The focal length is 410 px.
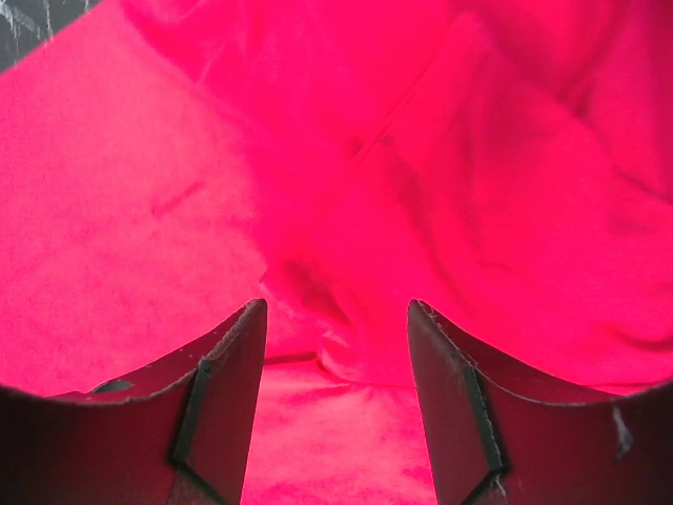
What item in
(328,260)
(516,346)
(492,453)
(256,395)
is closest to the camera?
(492,453)

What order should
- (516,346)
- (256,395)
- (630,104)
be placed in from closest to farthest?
(256,395)
(630,104)
(516,346)

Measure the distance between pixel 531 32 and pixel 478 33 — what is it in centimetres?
2.1

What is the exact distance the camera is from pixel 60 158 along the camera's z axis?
25.9cm

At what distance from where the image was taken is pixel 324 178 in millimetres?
201

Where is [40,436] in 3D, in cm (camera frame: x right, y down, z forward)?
(-3.1, 1.9, 4.3)

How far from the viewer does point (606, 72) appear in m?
0.161

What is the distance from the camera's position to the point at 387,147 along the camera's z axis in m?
0.190

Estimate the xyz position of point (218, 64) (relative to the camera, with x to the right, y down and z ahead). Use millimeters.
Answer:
(-63, -100, 212)

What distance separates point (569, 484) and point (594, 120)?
160 mm

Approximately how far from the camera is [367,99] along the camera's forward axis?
0.624 ft

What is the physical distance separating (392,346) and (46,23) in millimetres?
276

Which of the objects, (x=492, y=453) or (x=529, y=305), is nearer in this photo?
(x=492, y=453)

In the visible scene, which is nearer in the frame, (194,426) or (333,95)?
(194,426)

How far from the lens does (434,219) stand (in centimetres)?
19.0

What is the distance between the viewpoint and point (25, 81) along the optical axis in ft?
0.844

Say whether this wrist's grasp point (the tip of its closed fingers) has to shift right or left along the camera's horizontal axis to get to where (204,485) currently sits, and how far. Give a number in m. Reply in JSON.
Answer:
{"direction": "left", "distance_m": 0.026}

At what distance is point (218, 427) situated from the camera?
0.091 meters

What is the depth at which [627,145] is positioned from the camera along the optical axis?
16.3 cm

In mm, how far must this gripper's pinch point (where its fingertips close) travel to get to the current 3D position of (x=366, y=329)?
64

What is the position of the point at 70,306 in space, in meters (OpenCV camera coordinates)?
(-0.184, 0.034, 0.279)

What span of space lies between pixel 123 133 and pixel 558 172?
233 millimetres

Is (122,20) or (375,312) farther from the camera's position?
(122,20)

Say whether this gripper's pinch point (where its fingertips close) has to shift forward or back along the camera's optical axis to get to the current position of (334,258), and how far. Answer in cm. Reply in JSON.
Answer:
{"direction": "forward", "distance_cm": 6.0}

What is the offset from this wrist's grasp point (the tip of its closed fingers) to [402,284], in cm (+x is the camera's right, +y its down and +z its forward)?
(3.1, -0.6, 5.0)

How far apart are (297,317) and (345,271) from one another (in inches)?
1.46

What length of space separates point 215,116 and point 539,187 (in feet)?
0.540
